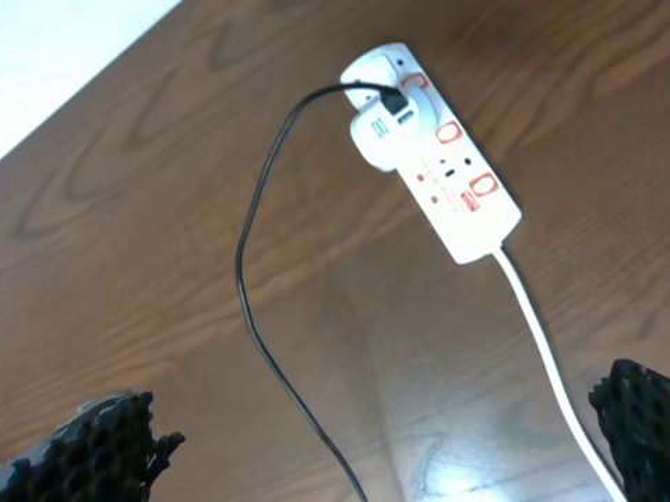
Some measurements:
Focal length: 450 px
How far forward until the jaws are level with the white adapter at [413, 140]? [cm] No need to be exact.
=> approx. 29 cm
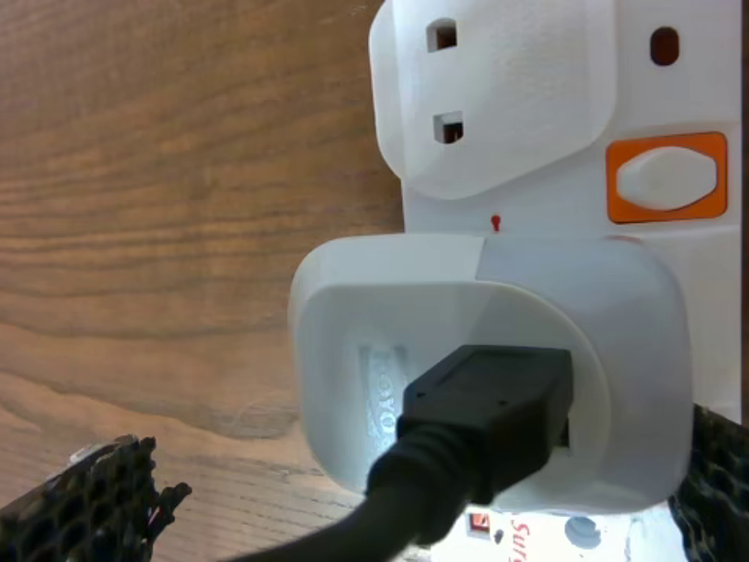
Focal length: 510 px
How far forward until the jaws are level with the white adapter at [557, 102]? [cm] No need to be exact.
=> approx. 3 cm
